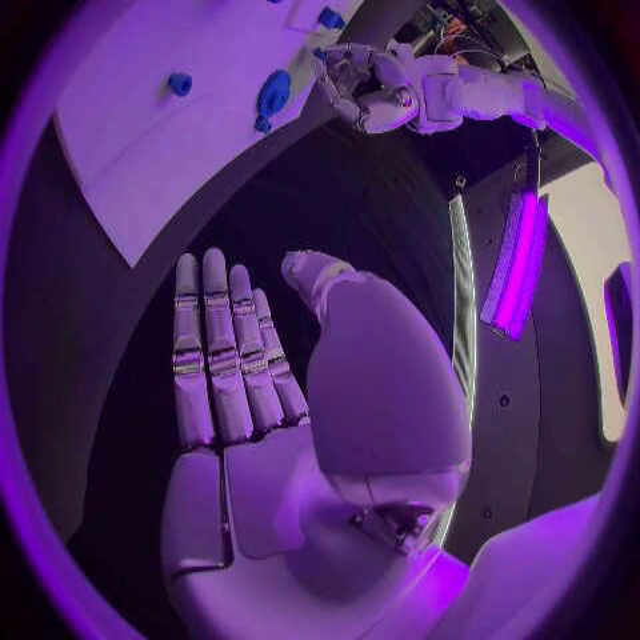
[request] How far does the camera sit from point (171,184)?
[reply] 13.2 cm.
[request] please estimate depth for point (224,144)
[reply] 17.4 cm.
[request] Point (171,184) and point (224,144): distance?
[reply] 8.7 cm.
